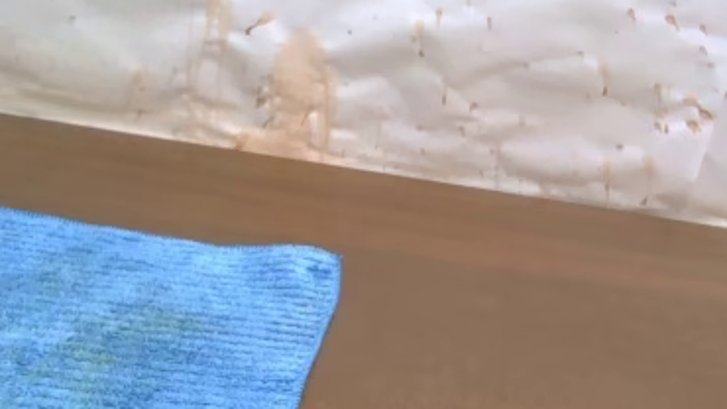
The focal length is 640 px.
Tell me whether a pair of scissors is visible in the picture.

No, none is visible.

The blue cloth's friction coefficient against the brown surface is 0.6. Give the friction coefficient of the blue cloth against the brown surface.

0.6

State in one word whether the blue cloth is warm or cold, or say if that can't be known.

Unknown

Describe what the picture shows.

A blue ribbed cloth with some darker stains lies on a plain brown surface, next to a wrinkled white sheet marked with brown stains and drips.

Give me the direct distance from the pale papered wall at (476, 32) to the cloth at (46, 388). Answer in inches.

16.9

